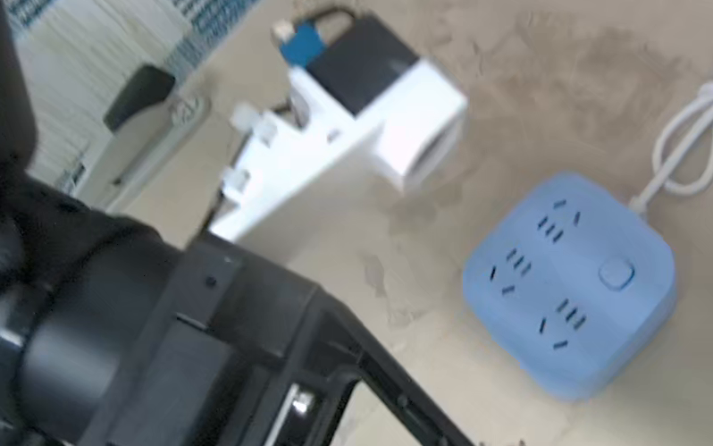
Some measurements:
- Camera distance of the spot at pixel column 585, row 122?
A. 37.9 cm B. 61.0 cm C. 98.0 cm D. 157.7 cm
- A
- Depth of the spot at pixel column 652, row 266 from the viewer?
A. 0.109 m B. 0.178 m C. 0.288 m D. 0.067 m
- C
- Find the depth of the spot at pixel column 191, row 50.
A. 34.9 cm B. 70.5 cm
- B
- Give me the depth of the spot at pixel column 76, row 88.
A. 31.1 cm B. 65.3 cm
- B
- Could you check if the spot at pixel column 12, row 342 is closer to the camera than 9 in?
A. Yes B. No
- A
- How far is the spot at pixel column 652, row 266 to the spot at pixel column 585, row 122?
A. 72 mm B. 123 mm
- B
